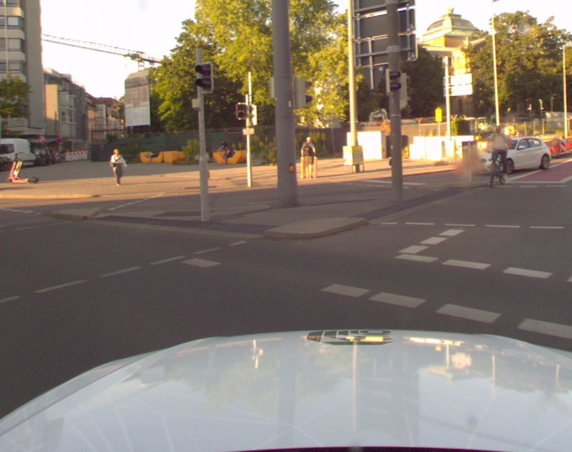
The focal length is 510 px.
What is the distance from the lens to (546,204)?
10.1m

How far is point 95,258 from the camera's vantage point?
7.85 m

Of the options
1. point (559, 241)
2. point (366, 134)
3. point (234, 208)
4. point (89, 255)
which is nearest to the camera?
point (559, 241)

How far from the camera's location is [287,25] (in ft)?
40.0

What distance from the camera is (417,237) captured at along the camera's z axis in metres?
7.77

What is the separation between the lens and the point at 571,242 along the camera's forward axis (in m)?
6.76

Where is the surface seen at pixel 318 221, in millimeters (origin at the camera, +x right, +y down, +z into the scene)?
(620, -100, 9175)

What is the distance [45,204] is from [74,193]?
291 centimetres

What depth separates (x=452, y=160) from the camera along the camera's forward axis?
86.8 ft

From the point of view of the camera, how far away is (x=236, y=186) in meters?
20.9

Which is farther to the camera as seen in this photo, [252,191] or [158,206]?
[252,191]

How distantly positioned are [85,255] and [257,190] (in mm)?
11053

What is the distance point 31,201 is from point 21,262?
1337cm

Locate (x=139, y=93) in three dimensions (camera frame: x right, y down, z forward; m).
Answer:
(-16.26, -14.82, 58.37)

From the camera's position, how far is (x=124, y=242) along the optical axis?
9.02m

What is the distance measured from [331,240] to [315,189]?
9.42 meters

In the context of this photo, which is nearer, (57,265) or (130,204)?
(57,265)

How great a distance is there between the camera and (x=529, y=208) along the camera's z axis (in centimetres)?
988

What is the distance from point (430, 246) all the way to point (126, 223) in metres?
6.78

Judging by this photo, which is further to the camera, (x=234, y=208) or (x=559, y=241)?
(x=234, y=208)

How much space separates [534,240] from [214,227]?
18.6 feet

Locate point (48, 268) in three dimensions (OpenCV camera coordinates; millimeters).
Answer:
(-3059, 496, 7299)

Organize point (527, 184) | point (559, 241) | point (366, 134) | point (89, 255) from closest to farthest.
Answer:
point (559, 241) < point (89, 255) < point (527, 184) < point (366, 134)
